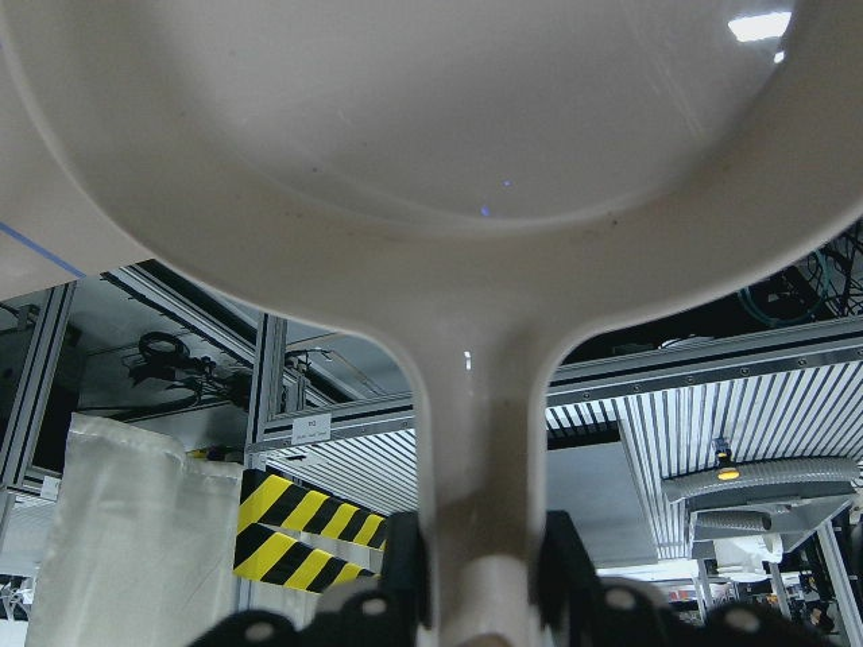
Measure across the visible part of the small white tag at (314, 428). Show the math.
Actual span ≈ 7.4 cm
Edges: (292, 432), (330, 426)
Apparent span = sqrt((330 - 292)^2 + (432 - 426)^2) = 38 px
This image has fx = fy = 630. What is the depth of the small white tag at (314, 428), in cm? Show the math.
Distance = focal length * actual span / apparent span = 630 * 7.4 / 38 = 122.7 cm
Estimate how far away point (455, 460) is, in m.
0.142
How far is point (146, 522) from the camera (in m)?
1.685
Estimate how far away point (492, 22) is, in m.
0.178
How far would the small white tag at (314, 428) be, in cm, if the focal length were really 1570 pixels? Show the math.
Distance = focal length * actual span / apparent span = 1570 * 7.4 / 38 = 305.7 cm
